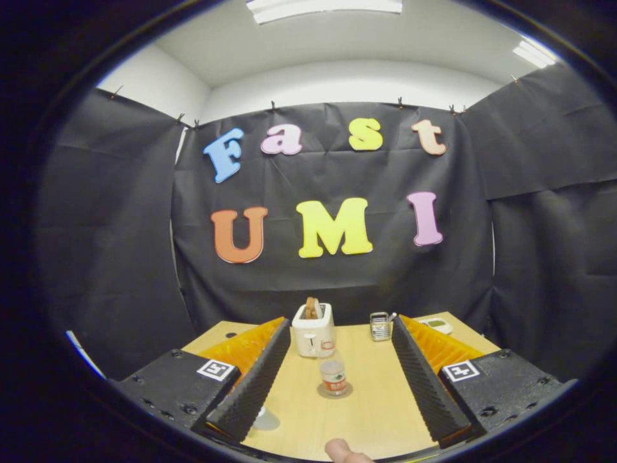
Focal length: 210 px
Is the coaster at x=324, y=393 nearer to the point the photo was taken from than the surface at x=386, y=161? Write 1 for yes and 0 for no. 1
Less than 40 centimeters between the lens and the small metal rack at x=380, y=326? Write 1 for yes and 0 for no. 0
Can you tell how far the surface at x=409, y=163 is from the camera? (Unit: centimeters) 98.5
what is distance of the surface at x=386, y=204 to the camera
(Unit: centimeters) 97.9
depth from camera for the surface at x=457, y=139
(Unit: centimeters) 94.9
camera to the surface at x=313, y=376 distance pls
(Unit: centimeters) 49.4
